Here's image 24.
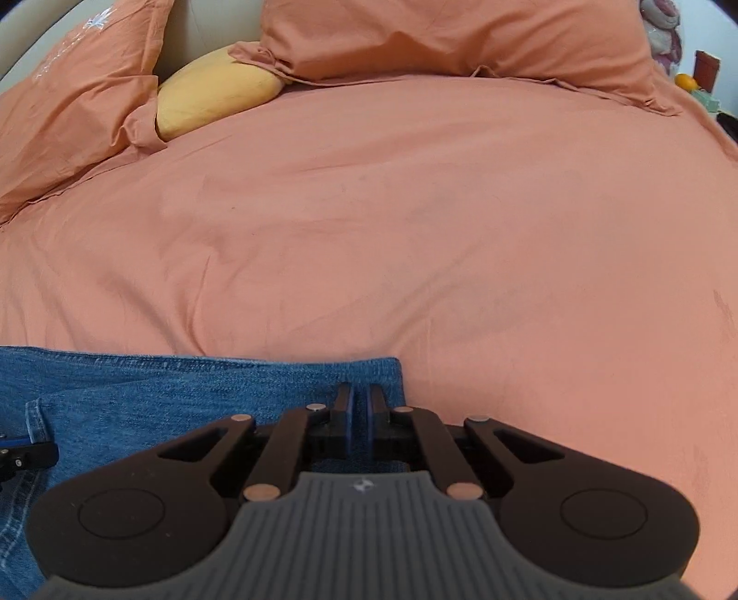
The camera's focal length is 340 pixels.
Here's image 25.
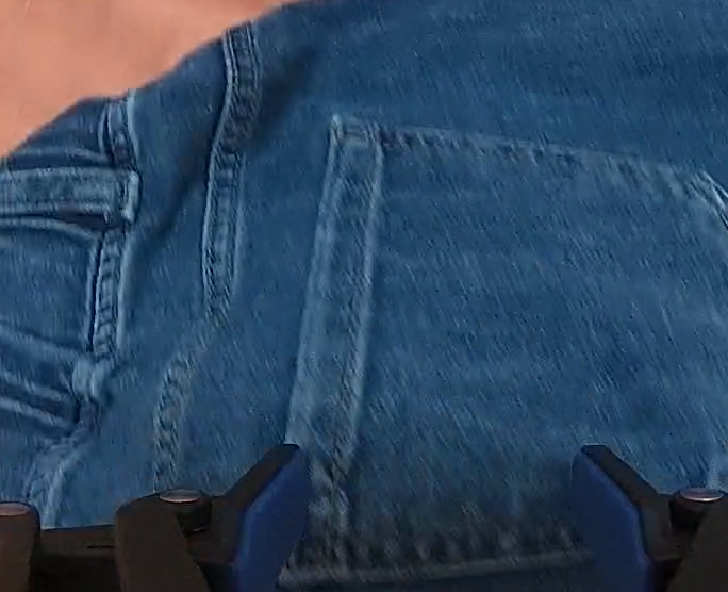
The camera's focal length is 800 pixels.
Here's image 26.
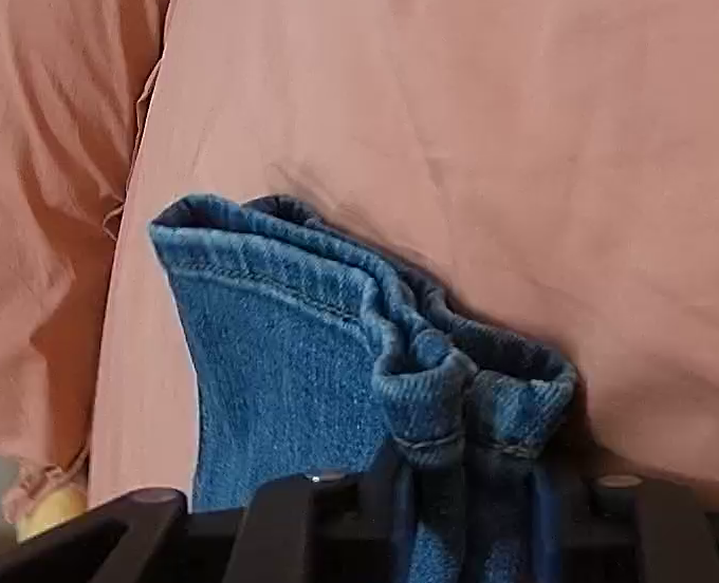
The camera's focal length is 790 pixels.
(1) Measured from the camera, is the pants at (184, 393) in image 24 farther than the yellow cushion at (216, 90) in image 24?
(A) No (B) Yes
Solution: (A)
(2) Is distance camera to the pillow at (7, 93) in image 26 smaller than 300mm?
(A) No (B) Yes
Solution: (A)
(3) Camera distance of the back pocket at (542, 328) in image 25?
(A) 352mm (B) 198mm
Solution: (B)
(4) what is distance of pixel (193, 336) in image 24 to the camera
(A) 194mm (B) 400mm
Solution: (A)
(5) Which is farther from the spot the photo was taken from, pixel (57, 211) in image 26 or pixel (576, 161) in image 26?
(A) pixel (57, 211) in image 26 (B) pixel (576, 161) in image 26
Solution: (A)
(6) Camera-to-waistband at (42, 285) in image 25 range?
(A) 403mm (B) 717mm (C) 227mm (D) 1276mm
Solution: (C)
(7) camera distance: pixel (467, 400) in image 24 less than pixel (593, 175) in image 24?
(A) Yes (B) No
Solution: (A)
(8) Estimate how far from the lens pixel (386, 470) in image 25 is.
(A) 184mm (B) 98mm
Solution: (A)
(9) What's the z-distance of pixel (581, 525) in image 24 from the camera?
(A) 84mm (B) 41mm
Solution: (B)
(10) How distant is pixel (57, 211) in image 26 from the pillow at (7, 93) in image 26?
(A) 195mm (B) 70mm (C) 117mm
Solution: (C)
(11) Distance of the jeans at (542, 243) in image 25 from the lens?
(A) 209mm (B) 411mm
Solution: (A)
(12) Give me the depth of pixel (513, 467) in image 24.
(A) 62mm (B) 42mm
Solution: (A)
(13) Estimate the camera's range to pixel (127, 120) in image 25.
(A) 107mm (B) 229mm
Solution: (B)
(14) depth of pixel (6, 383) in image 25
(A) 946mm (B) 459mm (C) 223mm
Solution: (C)
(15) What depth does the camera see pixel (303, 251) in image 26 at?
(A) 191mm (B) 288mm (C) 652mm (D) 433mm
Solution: (A)
